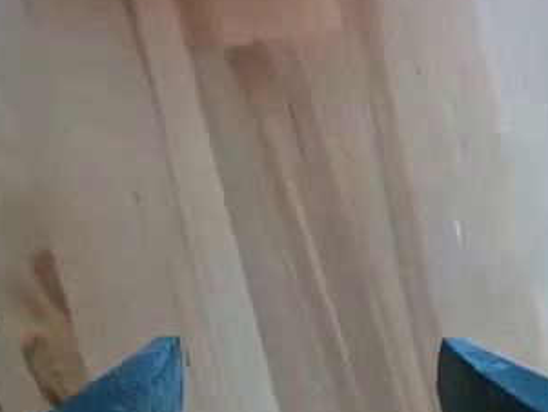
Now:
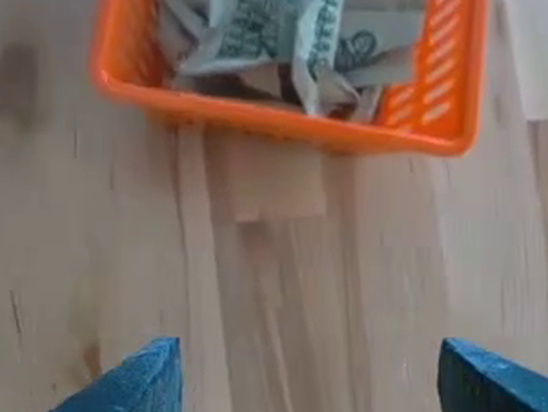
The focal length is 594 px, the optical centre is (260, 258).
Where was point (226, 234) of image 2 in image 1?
[210, 66]
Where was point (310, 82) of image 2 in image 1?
out of view
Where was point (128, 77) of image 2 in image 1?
out of view
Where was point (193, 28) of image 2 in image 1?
out of view
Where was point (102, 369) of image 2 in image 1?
[62, 282]
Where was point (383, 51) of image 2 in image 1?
out of view
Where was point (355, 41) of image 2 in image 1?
out of view
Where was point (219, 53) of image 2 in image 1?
out of view
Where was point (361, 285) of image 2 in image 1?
[396, 123]
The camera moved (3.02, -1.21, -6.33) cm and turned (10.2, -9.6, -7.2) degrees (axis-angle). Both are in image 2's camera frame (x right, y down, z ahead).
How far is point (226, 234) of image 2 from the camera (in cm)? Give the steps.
In image 1: (210, 66)
Lens distortion: small
With the camera's turn undone = (210, 66) rotated by (-10.2, 9.6, 7.2) degrees = (327, 179)
Shift in x = 327 - 226 = 101 px
Pixels from centre = 327 - 260 = 67 px
Depth = (focal length * move right - pixels from centre * move ahead) / shift = (594 * 3.02 - 67 * (-6.33)) / 101 = (1793.88 - (-424.11)) / 101 = 2217.99 / 101 = 22.0 cm
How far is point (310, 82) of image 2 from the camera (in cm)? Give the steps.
In image 1: out of view, so can't triangulate
Depth by eye ~ 18.0 cm
